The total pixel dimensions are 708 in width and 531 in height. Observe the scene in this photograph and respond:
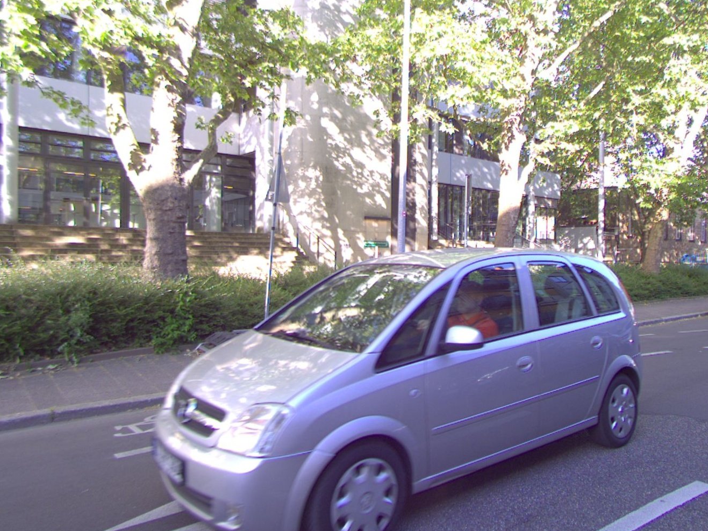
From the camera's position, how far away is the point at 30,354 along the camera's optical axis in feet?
23.6

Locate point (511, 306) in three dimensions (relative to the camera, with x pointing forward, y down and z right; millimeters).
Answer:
(4013, 300, 1209)

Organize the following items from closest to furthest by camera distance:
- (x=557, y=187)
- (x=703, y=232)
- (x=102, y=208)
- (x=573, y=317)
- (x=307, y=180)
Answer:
1. (x=573, y=317)
2. (x=307, y=180)
3. (x=102, y=208)
4. (x=557, y=187)
5. (x=703, y=232)

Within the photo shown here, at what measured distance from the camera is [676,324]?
12.6 meters

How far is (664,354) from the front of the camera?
831cm

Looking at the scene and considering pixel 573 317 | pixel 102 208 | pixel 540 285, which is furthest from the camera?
pixel 102 208

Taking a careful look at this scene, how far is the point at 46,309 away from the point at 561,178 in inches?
1377

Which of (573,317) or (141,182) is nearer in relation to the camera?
(573,317)

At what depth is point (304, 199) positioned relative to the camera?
1920cm

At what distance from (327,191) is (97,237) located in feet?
24.9

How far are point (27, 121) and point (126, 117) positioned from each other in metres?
11.5

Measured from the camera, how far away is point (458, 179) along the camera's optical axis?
30.2 m

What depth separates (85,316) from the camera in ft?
24.7

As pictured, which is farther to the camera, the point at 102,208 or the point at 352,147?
the point at 102,208

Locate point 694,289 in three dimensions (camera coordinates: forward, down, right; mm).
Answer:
(19743, 901, 13101)

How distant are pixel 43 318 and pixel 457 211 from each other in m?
27.2

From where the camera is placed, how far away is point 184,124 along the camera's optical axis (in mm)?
8907

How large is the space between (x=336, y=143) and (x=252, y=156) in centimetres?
510

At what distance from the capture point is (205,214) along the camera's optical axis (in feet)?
75.0

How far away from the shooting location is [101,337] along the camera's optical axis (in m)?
7.71

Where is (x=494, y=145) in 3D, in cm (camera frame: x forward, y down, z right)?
(1304, -286, 351)

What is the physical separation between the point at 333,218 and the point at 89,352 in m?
12.6

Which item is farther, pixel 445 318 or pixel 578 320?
pixel 445 318
